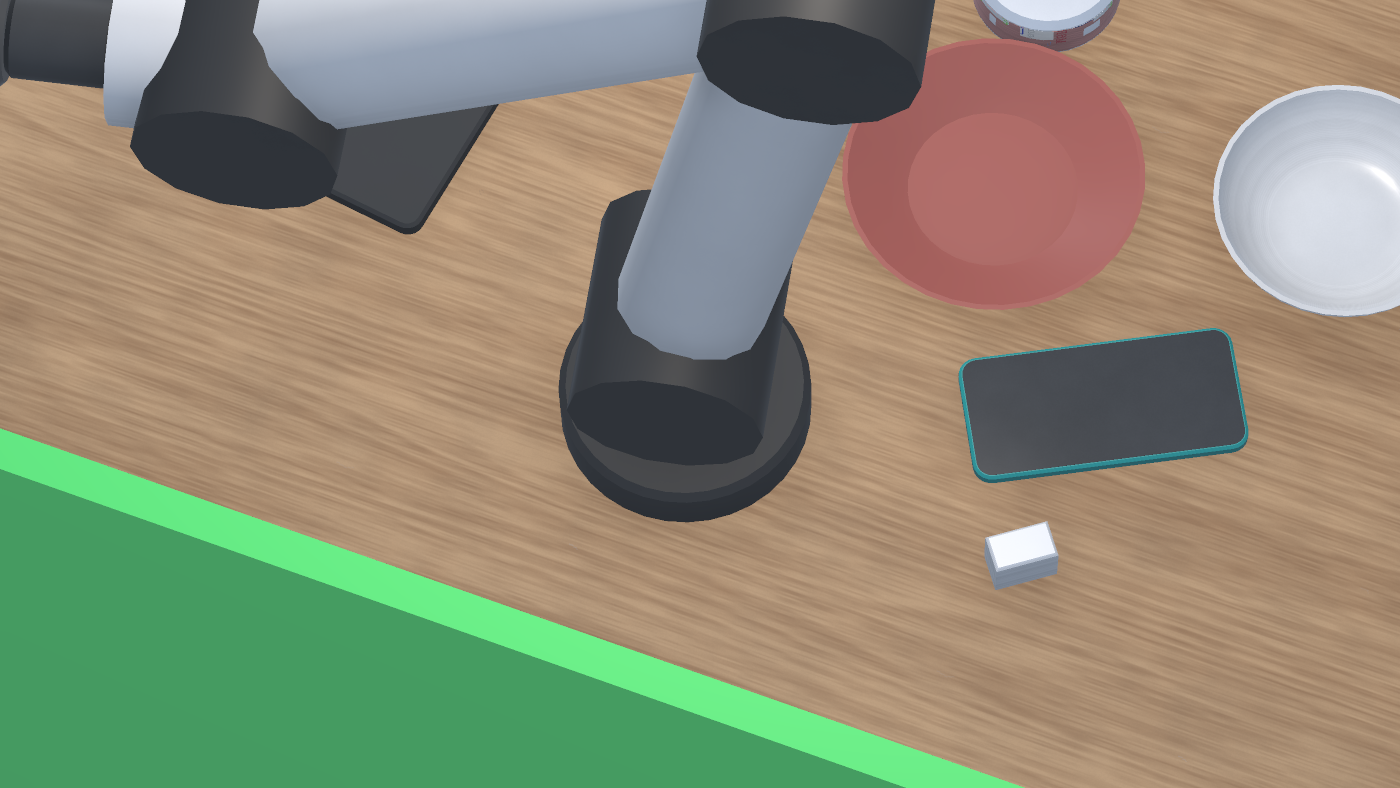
From the lens, the bowl at pixel 1317,200 is about 3.4 metres away.
From the viewpoint of this photo, the phone at pixel 1103,405 is 3.3 metres away.
The block at pixel 1021,555 appears at a camera distance of 3.2 metres.
Along the camera's viewing axis, the plate at pixel 997,177 is 3.4 metres out.
